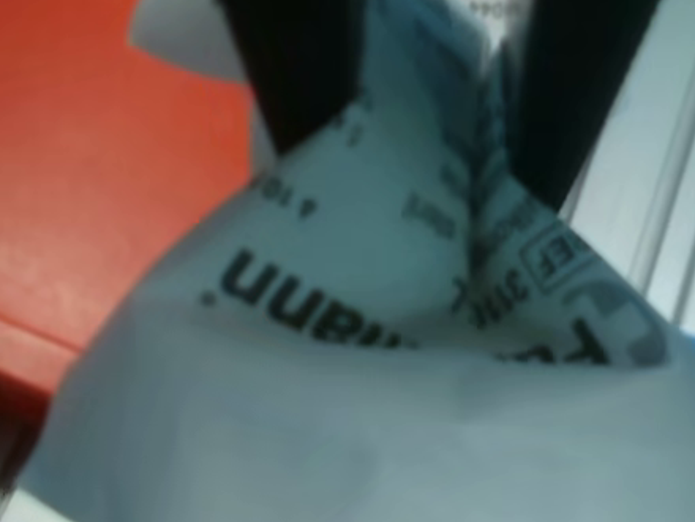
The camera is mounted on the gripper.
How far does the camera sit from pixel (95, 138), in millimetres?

around 410 millimeters

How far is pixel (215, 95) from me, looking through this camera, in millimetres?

around 422 millimeters

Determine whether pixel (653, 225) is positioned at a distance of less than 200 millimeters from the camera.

no

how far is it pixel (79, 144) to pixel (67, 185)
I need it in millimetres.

around 19 millimeters

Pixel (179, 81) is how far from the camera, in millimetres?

around 423 millimeters

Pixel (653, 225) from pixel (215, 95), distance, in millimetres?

around 197 millimeters

